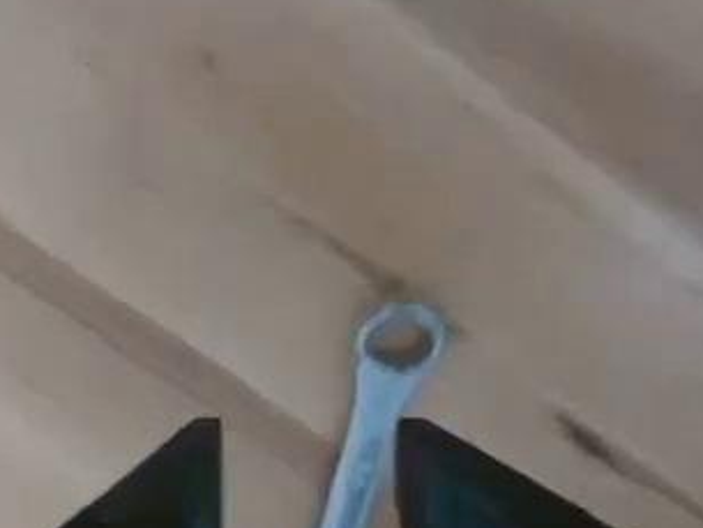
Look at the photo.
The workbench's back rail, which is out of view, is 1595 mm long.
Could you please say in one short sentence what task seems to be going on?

The gripper seems to be lining up to pick up a wrench.

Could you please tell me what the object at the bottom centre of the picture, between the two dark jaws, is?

A silver wrench

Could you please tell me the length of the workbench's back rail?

1595 mm

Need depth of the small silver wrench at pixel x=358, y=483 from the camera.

0.184 meters

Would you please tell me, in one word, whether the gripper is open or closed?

Open

